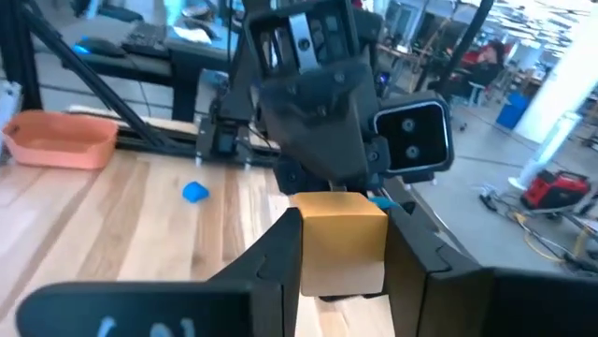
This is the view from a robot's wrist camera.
Tell me which of the surface at column 345, row 96 and the orange cube at column 341, row 241 sits nearer to the lens.
=> The orange cube at column 341, row 241
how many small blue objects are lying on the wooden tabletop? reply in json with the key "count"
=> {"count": 1}
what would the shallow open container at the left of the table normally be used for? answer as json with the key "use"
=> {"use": "holding or storing small items"}
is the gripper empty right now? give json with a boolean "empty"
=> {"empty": false}
